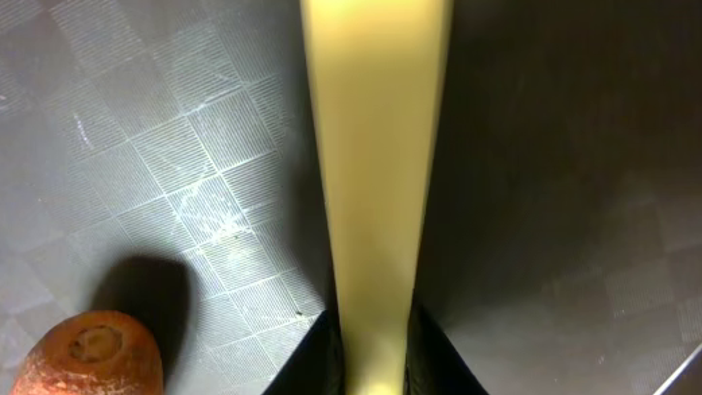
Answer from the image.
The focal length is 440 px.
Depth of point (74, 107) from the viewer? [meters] 0.082
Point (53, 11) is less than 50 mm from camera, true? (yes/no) no
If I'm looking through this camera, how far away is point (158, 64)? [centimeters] 7.8
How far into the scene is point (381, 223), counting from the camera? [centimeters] 7.7
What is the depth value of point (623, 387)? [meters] 0.101
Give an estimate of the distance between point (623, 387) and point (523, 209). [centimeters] 5.4
